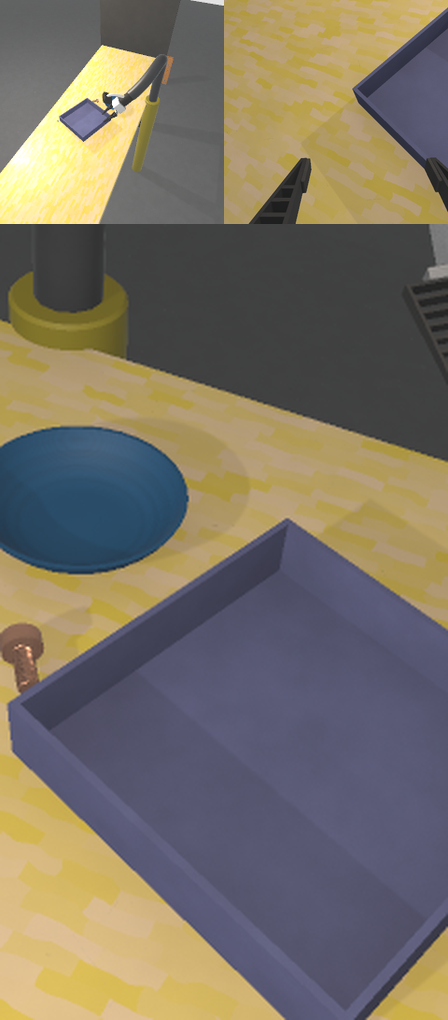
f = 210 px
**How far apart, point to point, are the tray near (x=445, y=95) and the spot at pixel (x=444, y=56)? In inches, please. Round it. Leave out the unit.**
2

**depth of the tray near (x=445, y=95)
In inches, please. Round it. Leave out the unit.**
10

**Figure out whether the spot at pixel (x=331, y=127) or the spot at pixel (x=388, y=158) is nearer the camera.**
spot at pixel (x=388, y=158)

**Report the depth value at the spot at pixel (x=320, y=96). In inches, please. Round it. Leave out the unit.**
12

